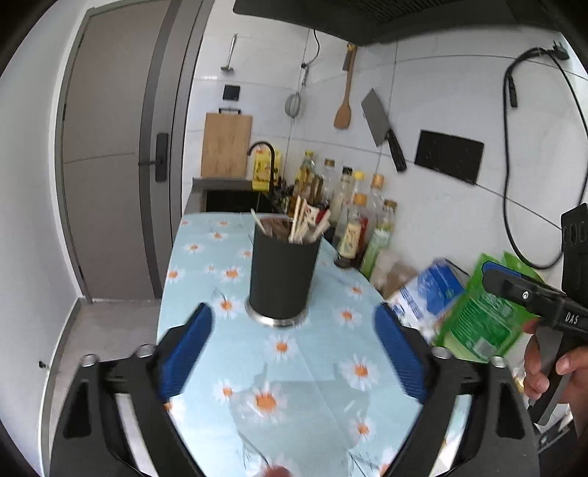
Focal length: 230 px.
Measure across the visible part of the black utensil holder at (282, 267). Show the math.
Real size: about 9.9 cm
Edges: (251, 272), (310, 284)
Size in pixels = sqrt((310 - 251)^2 + (284 - 272)^2) = 60 px
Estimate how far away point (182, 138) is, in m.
1.027
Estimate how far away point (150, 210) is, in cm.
114.7
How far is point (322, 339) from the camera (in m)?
0.364
